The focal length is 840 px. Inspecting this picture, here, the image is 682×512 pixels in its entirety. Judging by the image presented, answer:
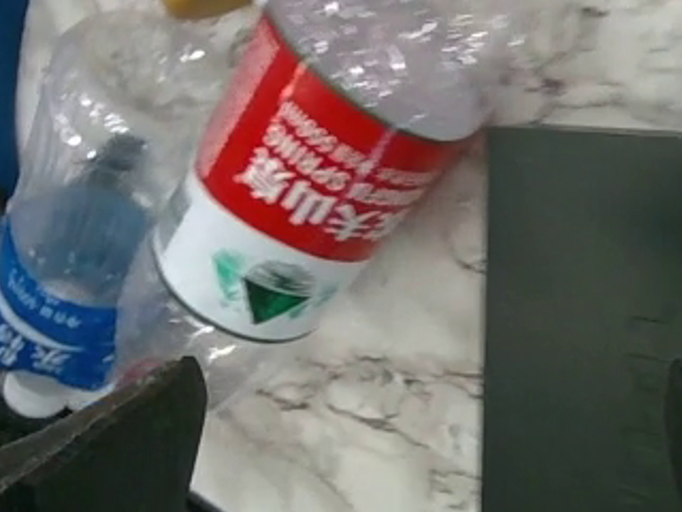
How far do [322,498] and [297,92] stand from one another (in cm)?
17.7

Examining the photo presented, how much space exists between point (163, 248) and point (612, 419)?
0.462ft

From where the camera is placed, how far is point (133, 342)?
0.289 metres

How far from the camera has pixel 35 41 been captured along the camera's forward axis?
1.361ft

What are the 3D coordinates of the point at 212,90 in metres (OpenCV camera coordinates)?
(-0.043, -0.056, 0.296)

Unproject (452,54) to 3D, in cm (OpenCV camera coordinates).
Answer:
(2.9, -5.1, 21.1)

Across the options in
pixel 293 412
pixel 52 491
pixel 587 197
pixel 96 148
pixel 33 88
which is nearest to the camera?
pixel 52 491

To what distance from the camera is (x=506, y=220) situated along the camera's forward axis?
0.217 meters

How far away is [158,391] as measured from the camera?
0.135 metres

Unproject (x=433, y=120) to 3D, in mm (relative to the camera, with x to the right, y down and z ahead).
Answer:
(24, -34, 210)

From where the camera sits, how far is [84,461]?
110mm

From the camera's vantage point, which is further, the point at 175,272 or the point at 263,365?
the point at 263,365

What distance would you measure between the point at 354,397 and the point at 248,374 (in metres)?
0.045

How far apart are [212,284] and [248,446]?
4.94 inches

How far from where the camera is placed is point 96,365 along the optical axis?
0.361 metres

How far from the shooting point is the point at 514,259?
8.57 inches

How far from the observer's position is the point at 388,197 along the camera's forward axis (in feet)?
0.743

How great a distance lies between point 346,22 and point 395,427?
0.148m

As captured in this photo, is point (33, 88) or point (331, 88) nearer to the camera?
point (331, 88)

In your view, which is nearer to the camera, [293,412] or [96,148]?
[96,148]

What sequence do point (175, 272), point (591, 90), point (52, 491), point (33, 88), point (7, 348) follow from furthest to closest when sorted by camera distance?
point (33, 88), point (7, 348), point (175, 272), point (591, 90), point (52, 491)

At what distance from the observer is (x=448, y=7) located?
20.6 centimetres

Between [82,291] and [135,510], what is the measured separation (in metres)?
0.218
